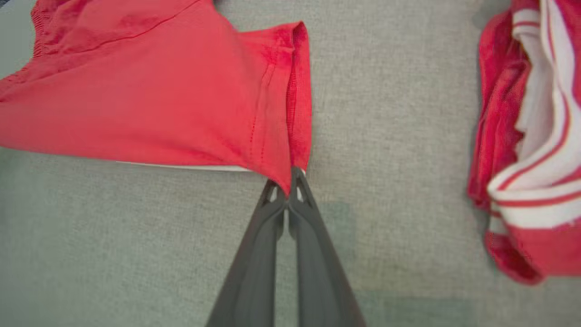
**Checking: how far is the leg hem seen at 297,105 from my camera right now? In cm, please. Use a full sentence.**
The leg hem seen at 297,105 appears at a camera distance of 15.1 cm.

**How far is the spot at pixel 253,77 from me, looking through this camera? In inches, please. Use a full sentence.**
The camera sees the spot at pixel 253,77 at a depth of 6.3 in.

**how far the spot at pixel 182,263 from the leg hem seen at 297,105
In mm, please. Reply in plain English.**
Straight-line distance, the spot at pixel 182,263 to the leg hem seen at 297,105: 133 mm.

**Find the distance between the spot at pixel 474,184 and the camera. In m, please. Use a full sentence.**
From the viewpoint of this photo, the spot at pixel 474,184 is 0.120 m away.

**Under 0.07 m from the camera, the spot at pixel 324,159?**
No

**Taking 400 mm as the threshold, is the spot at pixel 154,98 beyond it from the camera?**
No

